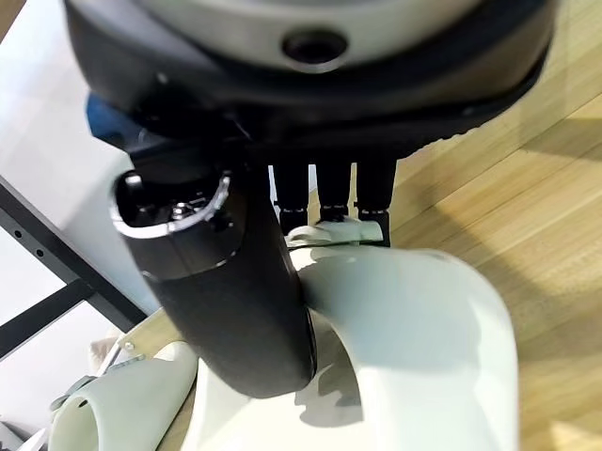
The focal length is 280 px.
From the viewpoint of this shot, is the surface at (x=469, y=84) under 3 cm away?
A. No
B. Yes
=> A
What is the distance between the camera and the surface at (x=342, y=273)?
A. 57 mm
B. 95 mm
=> B
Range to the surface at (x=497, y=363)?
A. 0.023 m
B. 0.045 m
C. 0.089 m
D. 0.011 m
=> C
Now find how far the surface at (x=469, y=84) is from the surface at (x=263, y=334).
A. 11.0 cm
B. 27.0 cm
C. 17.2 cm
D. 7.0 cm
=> D
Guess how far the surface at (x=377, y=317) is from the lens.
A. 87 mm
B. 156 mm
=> A
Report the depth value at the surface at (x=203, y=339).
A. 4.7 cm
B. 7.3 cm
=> B
